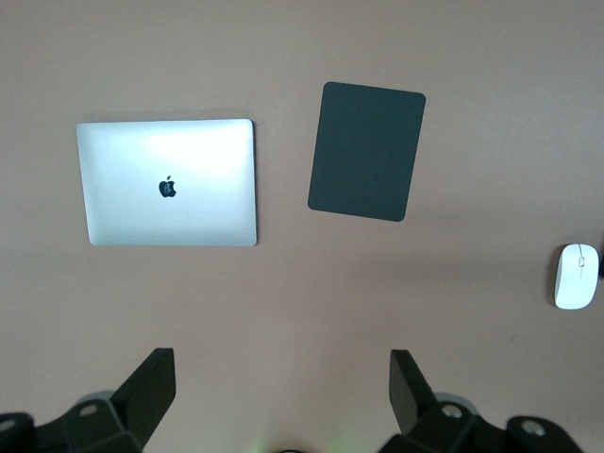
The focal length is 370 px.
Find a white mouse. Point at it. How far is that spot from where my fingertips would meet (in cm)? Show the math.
Where the fingertips would meet: pixel (282, 368), depth ~ 16.4 cm
White mouse: pixel (579, 263), depth ~ 59.0 cm
Forward = object depth - fingertip depth = 59.0 - 16.4 = 42.6 cm
Right of the fingertips ~ 45.8 cm
Down from the fingertips ~ -0.8 cm
Straight-line distance = sqrt(forward**2 + right**2 + down**2) = sqrt(42.6**2 + 45.8**2 + (-0.8)**2) = 62.6 cm
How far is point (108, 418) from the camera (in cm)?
10.0
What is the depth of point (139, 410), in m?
0.120
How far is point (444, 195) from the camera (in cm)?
60.6
